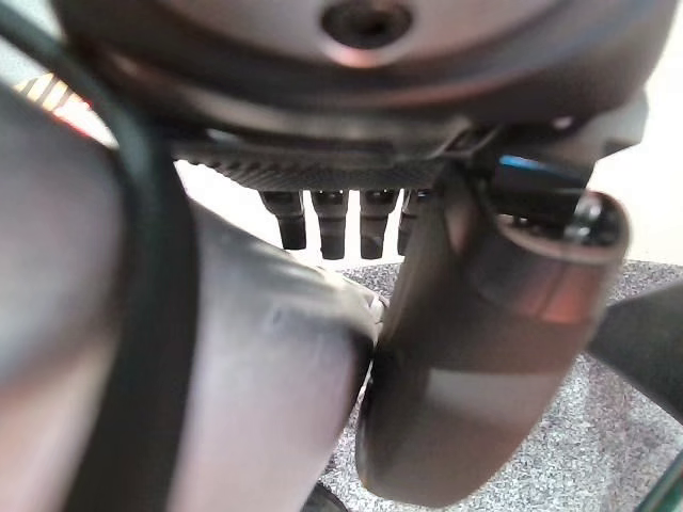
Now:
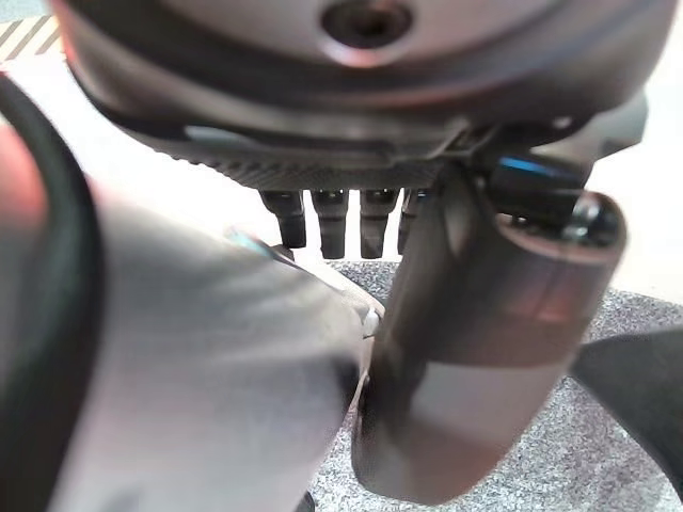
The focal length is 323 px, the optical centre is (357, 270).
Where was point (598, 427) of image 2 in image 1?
[616, 395]
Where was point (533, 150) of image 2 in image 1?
moved
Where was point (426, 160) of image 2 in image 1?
on the gripper
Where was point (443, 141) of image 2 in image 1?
on the gripper
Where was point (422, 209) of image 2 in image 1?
on the gripper
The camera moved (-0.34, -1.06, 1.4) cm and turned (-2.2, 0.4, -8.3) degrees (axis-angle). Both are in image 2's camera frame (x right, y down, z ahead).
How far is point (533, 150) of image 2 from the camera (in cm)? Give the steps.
In image 1: it moved, so can't triangulate
Estimated depth ≈ 5.3 cm
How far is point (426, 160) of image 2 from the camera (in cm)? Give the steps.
In image 1: it moves with the camera, so can't triangulate
Estimated depth ≈ 6.3 cm
